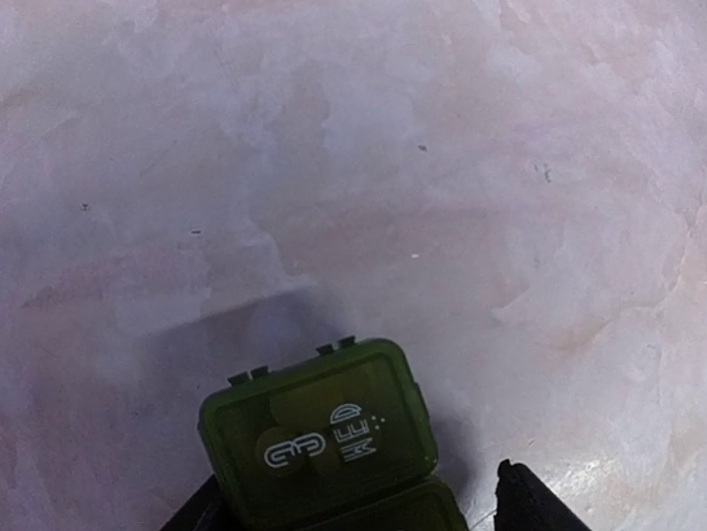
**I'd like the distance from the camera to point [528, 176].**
around 0.120 m

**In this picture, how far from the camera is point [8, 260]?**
around 0.100 m

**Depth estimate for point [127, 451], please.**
around 0.096 m

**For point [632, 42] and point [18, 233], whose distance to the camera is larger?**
point [632, 42]

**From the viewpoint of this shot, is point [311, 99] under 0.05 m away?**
nope

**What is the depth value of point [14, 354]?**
around 0.096 m

